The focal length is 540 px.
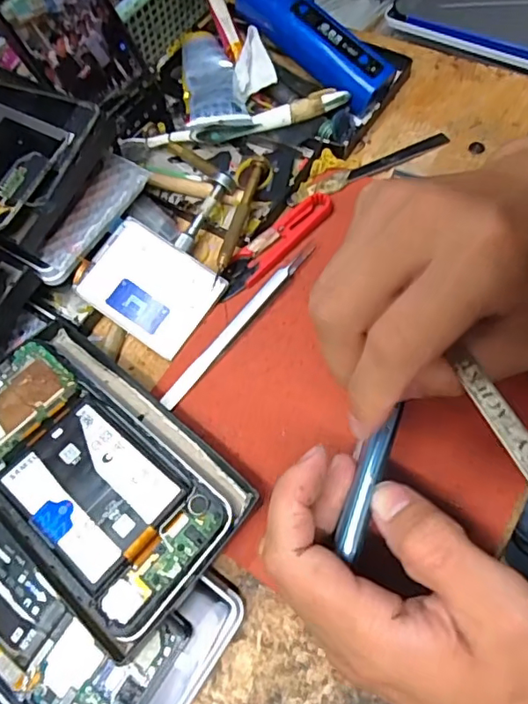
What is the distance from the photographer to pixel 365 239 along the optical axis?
0.199 metres

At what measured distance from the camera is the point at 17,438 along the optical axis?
292 millimetres

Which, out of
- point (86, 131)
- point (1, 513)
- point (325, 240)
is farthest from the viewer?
point (325, 240)

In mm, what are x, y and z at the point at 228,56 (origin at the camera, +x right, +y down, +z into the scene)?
(-28, -229, 407)

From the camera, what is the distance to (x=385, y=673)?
18.6 cm

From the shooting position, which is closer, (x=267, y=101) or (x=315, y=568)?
(x=315, y=568)

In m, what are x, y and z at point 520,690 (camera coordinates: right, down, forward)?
(0.082, 0.108, 0.178)

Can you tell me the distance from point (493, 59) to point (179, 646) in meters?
0.463

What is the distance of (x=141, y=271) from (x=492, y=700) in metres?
0.280

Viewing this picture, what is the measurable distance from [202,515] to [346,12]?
1.933 ft

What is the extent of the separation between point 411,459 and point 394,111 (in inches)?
10.50

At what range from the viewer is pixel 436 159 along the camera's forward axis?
1.240 feet

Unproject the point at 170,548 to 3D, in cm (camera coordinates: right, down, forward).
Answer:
(-4.5, 9.3, 26.3)

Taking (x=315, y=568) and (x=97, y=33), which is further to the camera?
(x=97, y=33)

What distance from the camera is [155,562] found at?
0.856 feet

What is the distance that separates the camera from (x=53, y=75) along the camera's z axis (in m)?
0.350

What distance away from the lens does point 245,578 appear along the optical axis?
28.4 cm

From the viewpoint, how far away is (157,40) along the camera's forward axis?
0.436 meters

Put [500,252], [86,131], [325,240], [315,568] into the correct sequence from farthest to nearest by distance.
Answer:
[325,240] > [86,131] > [315,568] > [500,252]

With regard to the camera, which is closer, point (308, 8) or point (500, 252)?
point (500, 252)

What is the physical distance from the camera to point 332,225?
1.190ft

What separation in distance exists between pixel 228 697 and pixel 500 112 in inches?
16.02

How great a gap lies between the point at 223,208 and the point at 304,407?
0.157m
